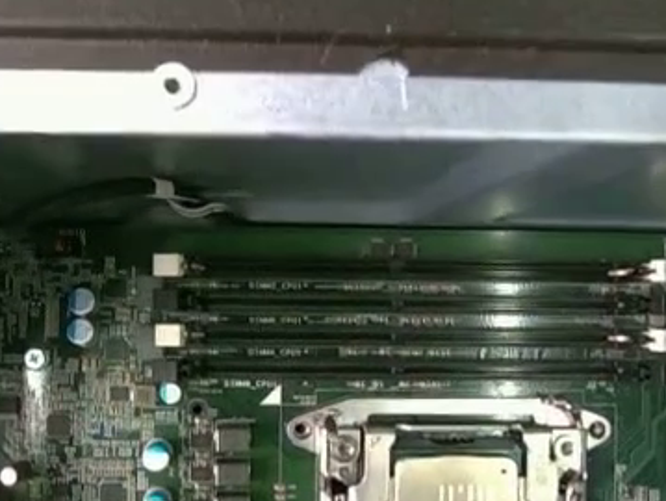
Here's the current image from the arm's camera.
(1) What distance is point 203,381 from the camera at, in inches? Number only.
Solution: 8.7
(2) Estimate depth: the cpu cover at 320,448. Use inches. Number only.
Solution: 8.8
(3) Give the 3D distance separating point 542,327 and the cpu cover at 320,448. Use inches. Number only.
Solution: 3.1
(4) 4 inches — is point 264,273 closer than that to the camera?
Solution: no
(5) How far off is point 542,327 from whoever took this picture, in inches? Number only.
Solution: 9.4
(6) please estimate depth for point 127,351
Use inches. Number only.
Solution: 8.6
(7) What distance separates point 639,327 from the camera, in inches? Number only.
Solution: 9.3
